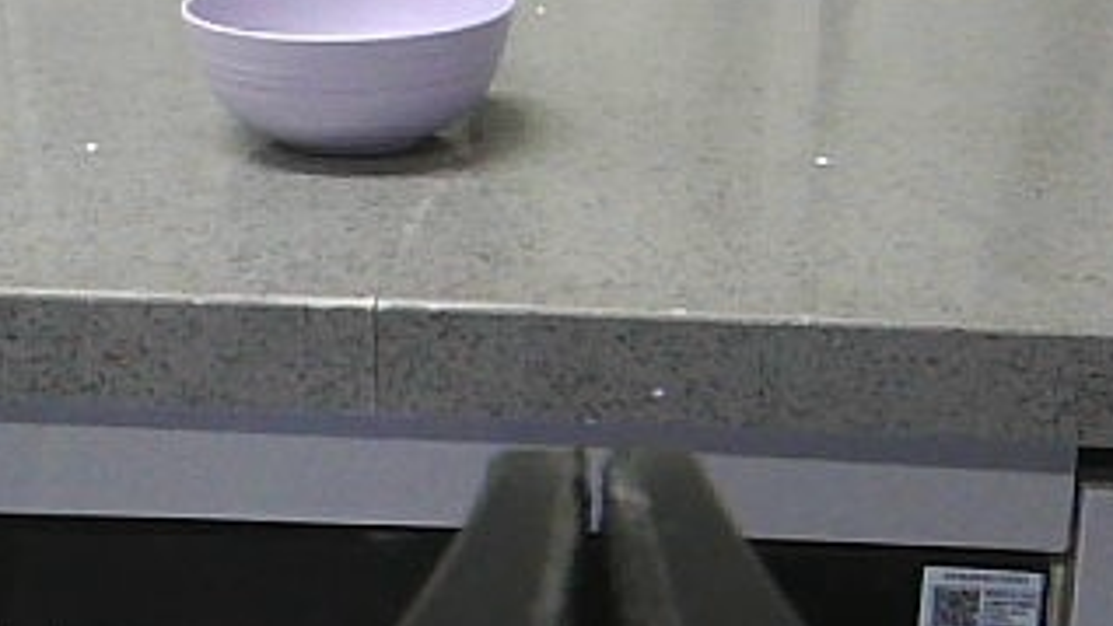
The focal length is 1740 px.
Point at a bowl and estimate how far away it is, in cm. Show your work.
Pixel: (334, 57)
Edges: (201, 61), (498, 61)
Size in the image = 498 − 201 = 297 px
Physical size ≈ 11.4 cm
Distance = focal length × physical size / size in the image = 1740 × 11.4 / 297 = 66.8 cm
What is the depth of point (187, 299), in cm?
55.6
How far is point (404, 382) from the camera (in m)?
0.555
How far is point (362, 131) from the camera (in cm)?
66.8
